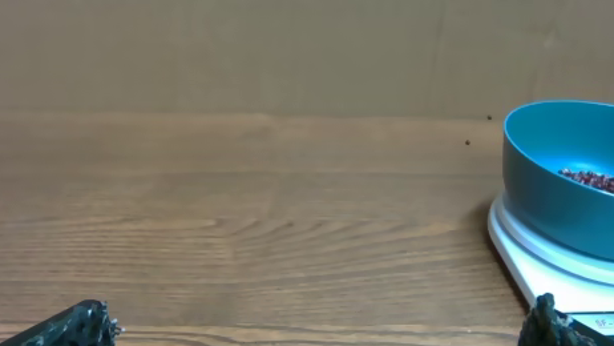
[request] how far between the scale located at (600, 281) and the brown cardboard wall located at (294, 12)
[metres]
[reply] Around 0.441 m, point to point.
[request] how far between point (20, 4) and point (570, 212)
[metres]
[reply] Around 0.651 m, point to point.
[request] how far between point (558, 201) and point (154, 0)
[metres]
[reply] Around 0.506 m, point to point.
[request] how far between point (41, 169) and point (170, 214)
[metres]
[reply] Around 0.185 m, point to point.
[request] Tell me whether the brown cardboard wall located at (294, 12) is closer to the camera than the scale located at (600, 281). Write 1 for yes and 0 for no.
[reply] 0
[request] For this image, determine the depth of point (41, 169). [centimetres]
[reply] That's 48.6 cm.
